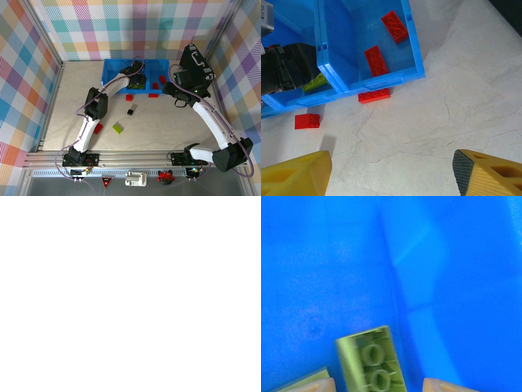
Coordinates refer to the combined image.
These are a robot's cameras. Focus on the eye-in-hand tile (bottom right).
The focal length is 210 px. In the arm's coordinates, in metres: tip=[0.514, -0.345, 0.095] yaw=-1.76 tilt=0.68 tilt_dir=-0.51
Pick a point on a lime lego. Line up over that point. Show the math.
Lime lego: pixel (376, 390)
Where the gripper would land: (357, 374)
Error right in the picture ≈ 0.007 m
Error up in the picture ≈ -0.006 m
Picture right, in the arm's axes = (cos(yaw), sin(yaw)) = (cos(-1.76), sin(-1.76)) = (-0.188, -0.982)
Picture up, in the arm's axes = (-sin(yaw), cos(yaw)) = (0.982, -0.188)
Move = error right × picture right + error up × picture up = 0.007 × (-0.188, -0.982) + (-0.006) × (0.982, -0.188) = (-0.007, -0.006) m
Target = tip + move = (0.514, -0.345) + (-0.007, -0.006) = (0.507, -0.351) m
Distance to move = √((-0.007)² + (-0.006)²) = 0.009 m
Lined up before the move (within 0.02 m)? 0.009 < 0.02, so yes
